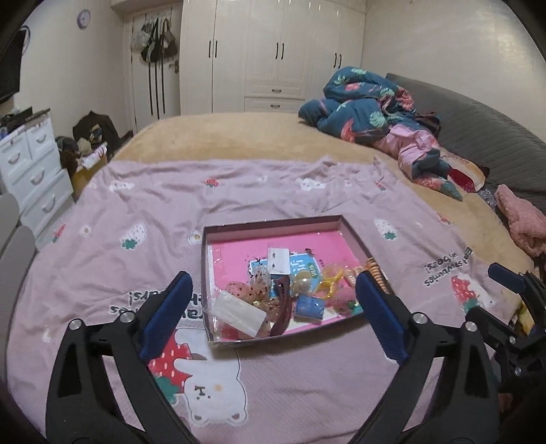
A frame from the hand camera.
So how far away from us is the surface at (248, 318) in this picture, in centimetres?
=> 25.9 cm
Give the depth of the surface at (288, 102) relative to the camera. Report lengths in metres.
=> 2.413 m
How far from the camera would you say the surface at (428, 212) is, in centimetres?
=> 54.5 cm
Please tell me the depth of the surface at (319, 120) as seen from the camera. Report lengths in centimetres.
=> 126.8 cm
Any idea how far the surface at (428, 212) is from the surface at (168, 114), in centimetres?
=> 325.4 cm
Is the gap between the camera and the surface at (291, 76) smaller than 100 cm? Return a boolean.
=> false
